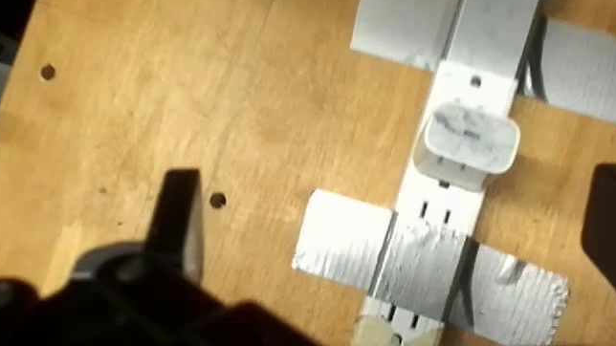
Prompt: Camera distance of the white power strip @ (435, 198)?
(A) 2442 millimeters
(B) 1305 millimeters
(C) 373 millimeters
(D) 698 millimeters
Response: C

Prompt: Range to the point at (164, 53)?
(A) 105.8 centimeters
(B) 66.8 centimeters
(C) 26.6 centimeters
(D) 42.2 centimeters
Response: D

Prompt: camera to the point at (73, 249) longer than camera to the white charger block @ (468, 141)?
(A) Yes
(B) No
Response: A

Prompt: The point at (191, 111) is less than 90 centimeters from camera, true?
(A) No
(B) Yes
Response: B

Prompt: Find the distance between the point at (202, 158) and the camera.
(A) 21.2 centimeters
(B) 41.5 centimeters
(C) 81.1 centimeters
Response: B

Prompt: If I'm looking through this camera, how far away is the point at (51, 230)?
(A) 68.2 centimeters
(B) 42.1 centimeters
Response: B

